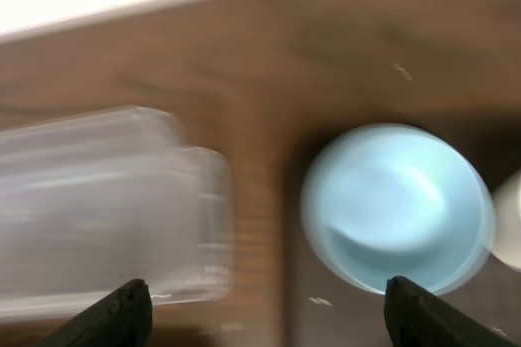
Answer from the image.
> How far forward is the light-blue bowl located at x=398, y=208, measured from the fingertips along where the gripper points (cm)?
17.2 cm
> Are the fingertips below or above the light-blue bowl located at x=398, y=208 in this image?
below
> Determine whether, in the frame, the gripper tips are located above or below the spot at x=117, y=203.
below
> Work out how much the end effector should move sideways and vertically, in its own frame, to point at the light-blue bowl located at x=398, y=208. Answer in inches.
4.6 in right, 2.9 in down
